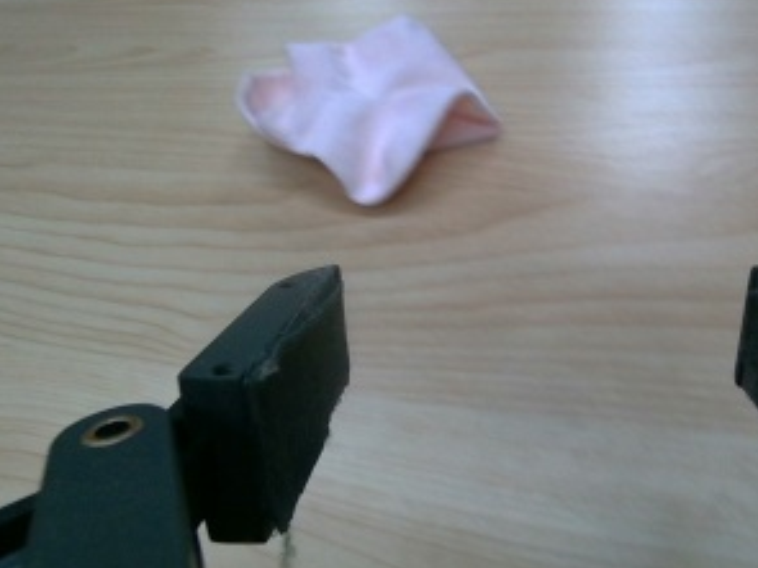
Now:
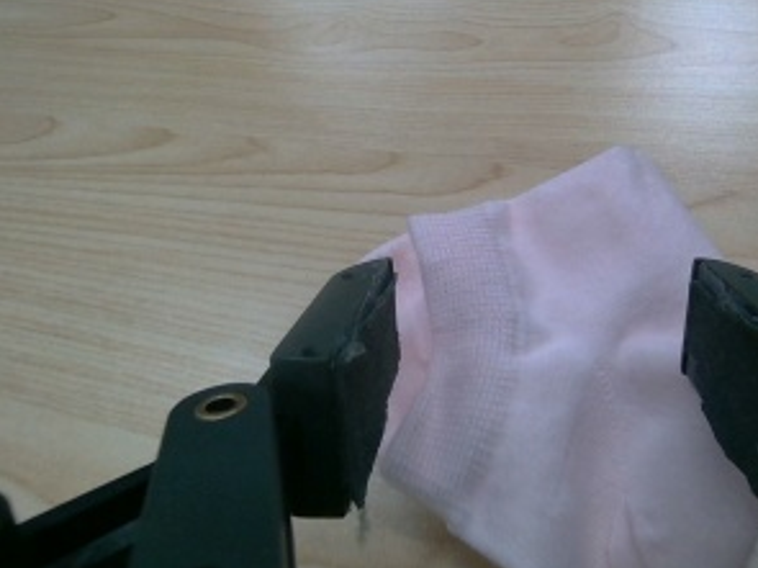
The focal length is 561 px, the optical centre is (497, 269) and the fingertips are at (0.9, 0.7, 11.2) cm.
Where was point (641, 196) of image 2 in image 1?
[410, 34]
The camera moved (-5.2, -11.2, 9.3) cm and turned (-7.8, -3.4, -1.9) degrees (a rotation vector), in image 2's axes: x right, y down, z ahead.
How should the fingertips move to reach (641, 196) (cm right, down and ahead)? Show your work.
Same point in image 1: (410, 34)
Lens distortion: small
With the camera's turn undone = (410, 34) rotated by (7.8, 3.4, 1.9) degrees = (449, -62)
Shift in y = -62 - 196 = -258 px
Pixels from centre = -62 - 269 = -331 px
Depth = (focal length * move down - pixels from centre * move ahead) / shift = (561 * (-11.2) - (-331) * 9.3) / (-258) = (-6283.2 - (-3078.3)) / (-258) = -3204.9 / (-258) = 12.4 cm
Right of the camera = (x - centre x) * depth / focal length = (641 - 497) * 12.4 / 561 = 3.2 cm
Down from the camera = (y - centre y) * depth / focal length = (196 - 269) * 12.4 / 561 = -1.6 cm
Offset = (right, down, depth) - fingertips = (3.2, -1.6, 12.4) - (0.9, 0.7, 11.2) = (2.3, -2.3, 1.2) cm
Between the fingers? no
